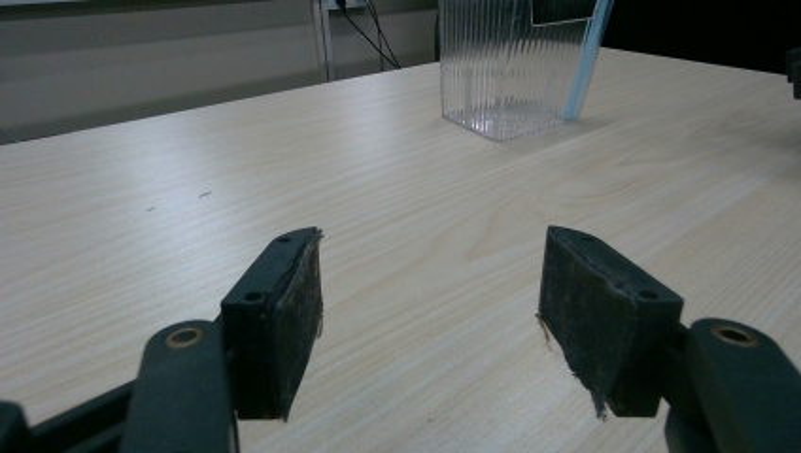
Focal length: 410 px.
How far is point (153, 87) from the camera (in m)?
1.285
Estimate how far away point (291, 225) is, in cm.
23.0
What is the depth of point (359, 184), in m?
0.270
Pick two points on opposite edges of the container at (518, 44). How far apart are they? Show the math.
True size ~ 12.1 cm
Edge pixels: (441, 70), (592, 70)
Size in the image = 592 - 441 = 151 px
